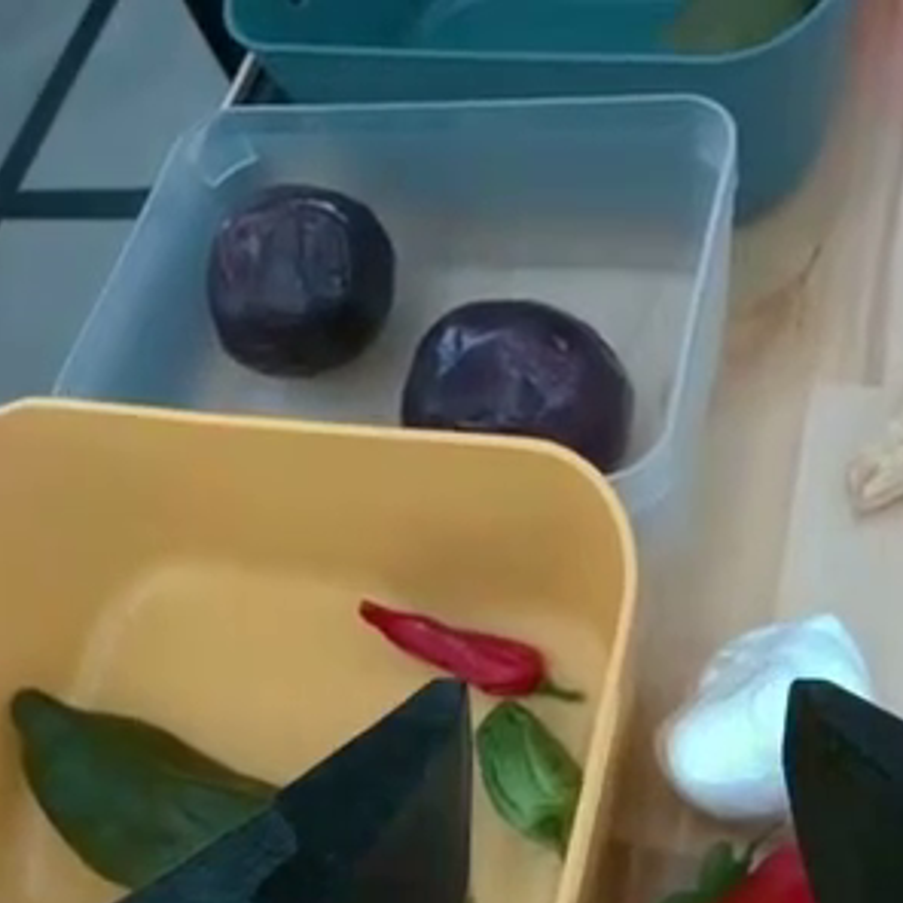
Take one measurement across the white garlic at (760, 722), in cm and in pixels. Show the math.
Real size: about 5.7 cm
Edge pixels: (696, 809), (838, 618)
Apparent size = sqrt((838 - 696)^2 + (809 - 618)^2) = 238 px
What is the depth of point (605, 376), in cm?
27.9
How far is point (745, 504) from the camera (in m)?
0.296
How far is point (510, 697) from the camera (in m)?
0.282
